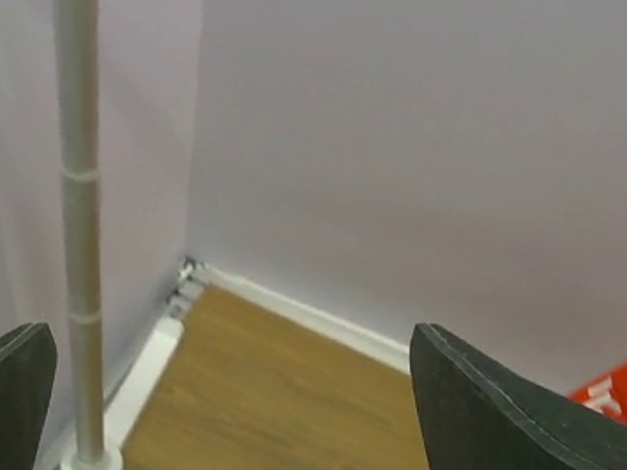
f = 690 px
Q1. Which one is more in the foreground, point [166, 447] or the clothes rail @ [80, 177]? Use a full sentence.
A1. Of the two, point [166, 447] and the clothes rail @ [80, 177], the one nearest the camera is the clothes rail @ [80, 177].

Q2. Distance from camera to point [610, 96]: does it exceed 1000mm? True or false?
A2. False.

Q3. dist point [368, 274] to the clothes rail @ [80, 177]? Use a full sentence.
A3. The straight-line distance between point [368, 274] and the clothes rail @ [80, 177] is 459mm.

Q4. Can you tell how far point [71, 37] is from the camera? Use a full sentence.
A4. In this image, the depth of point [71, 37] is roughly 312mm.

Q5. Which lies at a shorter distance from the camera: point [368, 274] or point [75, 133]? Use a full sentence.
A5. Out of point [368, 274] and point [75, 133], closest to the camera is point [75, 133].

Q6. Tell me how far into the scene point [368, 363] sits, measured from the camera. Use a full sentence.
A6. The camera is separated from point [368, 363] by 797mm.

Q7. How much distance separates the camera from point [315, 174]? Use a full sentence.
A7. The image puts point [315, 174] at a depth of 721mm.

